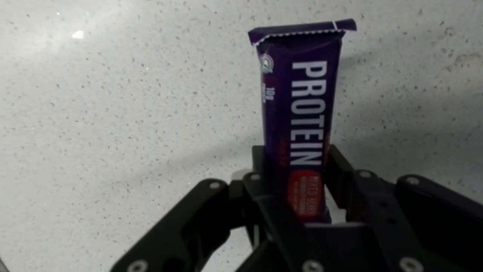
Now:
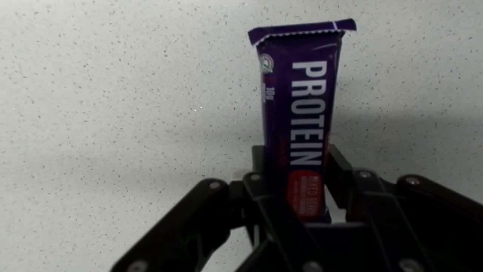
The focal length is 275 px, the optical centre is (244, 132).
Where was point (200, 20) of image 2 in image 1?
out of view
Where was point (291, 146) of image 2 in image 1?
moved
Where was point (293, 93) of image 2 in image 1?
moved
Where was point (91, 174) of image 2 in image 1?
[110, 76]
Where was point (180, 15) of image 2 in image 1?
out of view
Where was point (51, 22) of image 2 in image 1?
out of view
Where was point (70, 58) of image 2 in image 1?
out of view
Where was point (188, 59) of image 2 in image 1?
out of view
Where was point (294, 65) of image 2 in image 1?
moved
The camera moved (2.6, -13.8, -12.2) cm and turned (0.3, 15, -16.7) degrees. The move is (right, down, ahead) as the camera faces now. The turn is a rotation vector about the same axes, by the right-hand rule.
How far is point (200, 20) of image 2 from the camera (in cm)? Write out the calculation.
In image 1: out of view, so can't triangulate
Depth ≈ 27.7 cm
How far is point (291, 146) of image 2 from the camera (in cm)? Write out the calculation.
In image 1: it moved, so can't triangulate
Depth ≈ 13.8 cm
